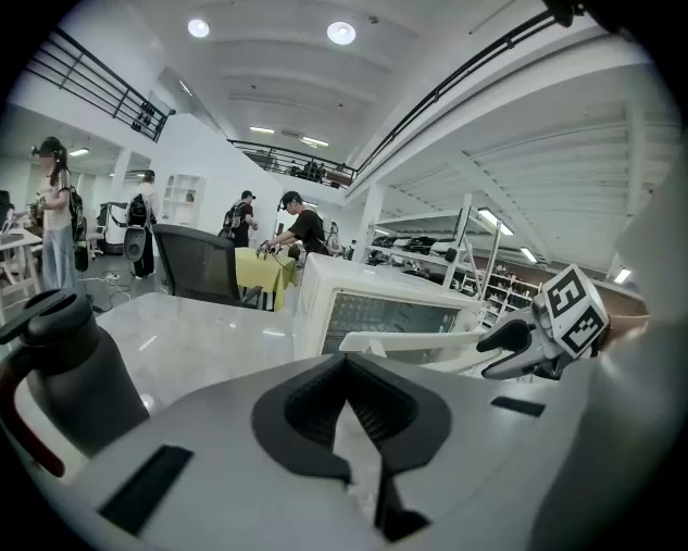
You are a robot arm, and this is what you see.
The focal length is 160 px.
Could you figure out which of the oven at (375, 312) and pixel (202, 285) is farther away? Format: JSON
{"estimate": "pixel (202, 285)"}
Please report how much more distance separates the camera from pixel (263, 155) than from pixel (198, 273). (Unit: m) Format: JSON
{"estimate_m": 3.49}
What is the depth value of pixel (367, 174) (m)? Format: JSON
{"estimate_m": 3.05}
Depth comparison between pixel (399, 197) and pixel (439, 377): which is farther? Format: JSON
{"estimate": "pixel (399, 197)"}
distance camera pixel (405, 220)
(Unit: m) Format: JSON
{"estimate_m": 1.82}
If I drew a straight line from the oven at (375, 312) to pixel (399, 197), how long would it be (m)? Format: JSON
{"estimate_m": 3.86}
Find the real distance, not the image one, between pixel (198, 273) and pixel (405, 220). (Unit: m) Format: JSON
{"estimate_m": 1.97}
